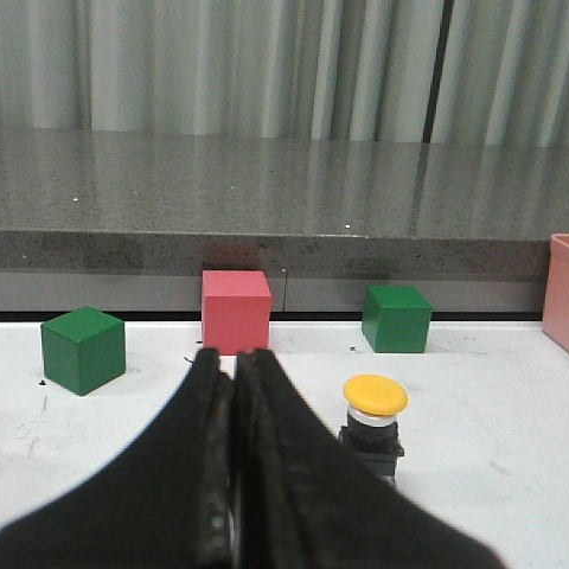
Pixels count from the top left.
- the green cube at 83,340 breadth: 2.5 inches.
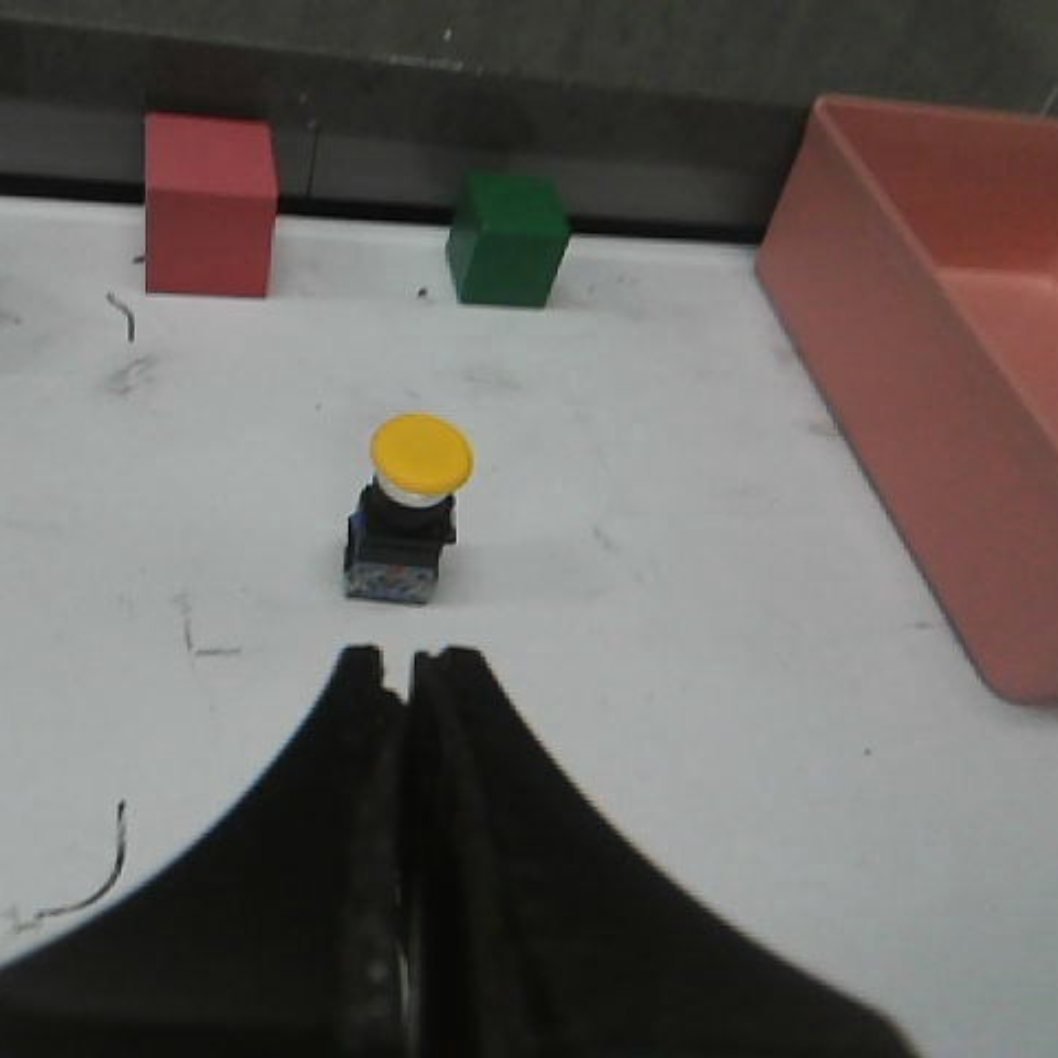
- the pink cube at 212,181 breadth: 2.3 inches.
